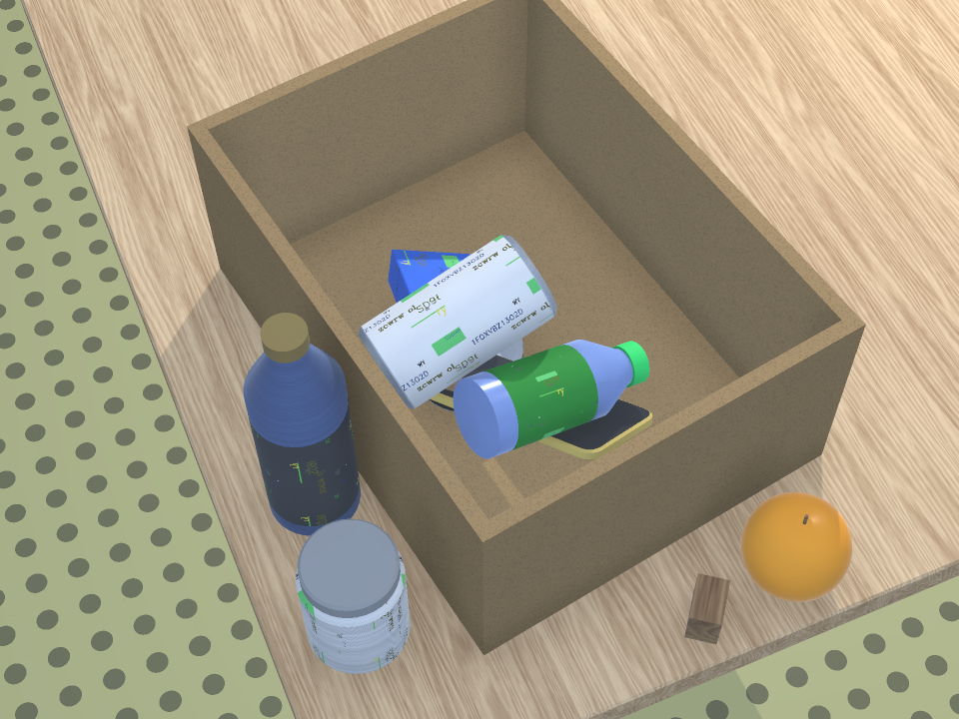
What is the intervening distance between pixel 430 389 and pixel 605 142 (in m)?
0.298

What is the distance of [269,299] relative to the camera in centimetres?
118.3

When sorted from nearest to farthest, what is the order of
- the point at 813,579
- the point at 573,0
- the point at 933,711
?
the point at 813,579
the point at 573,0
the point at 933,711

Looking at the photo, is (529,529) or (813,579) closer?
(529,529)

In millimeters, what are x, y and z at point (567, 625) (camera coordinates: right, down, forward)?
(62, 187, 1119)

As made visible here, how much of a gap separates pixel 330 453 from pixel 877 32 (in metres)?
0.688

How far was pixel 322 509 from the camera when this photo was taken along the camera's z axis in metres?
1.130

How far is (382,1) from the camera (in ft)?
4.811

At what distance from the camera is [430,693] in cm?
109.2

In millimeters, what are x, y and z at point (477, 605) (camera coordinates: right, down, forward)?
(-2, 163, 1056)

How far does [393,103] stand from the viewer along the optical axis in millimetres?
1248

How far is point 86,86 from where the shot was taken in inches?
55.48

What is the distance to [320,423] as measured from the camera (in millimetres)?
1041

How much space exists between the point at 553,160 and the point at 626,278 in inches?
5.25

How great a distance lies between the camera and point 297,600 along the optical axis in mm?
1131

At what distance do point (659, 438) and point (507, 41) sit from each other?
0.414 metres

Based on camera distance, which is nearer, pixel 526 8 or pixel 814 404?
pixel 814 404
